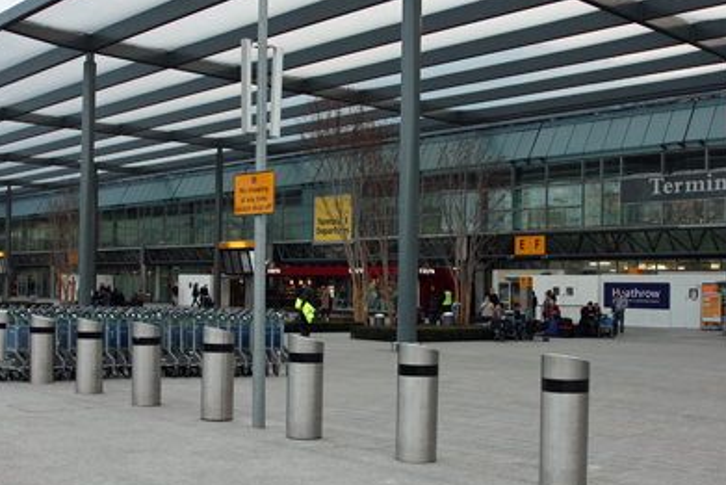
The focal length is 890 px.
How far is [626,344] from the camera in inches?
1050

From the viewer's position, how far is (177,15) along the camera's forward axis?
890 inches

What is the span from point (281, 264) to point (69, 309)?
36.6m

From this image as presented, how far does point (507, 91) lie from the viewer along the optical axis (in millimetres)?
30687

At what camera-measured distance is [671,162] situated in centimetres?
3752

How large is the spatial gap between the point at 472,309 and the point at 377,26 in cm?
2152

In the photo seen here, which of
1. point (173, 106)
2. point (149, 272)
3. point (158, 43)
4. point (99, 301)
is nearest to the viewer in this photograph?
point (158, 43)

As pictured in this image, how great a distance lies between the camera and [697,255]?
36488 millimetres

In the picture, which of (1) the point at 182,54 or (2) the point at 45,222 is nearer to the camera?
(1) the point at 182,54

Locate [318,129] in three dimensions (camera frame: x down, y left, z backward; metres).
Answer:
(-4.00, 1.57, -31.91)

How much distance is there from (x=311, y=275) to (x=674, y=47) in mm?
27618

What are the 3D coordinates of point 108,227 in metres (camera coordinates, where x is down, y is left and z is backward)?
(-1.06, 18.51, -65.50)

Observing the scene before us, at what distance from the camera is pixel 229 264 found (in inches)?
2230

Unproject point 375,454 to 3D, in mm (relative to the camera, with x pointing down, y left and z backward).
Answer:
(1935, -119, -8099)

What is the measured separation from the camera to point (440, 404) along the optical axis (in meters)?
12.1

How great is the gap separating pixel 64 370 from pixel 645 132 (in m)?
30.2

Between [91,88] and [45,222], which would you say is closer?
[91,88]

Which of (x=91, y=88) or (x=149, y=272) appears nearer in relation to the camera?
(x=91, y=88)

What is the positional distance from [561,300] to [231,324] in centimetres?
2566

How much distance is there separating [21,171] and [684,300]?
1516 inches

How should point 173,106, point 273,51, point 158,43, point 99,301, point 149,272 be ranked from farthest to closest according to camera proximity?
1. point 149,272
2. point 99,301
3. point 173,106
4. point 158,43
5. point 273,51

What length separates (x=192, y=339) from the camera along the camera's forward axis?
50.1 ft

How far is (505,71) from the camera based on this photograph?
2779 centimetres
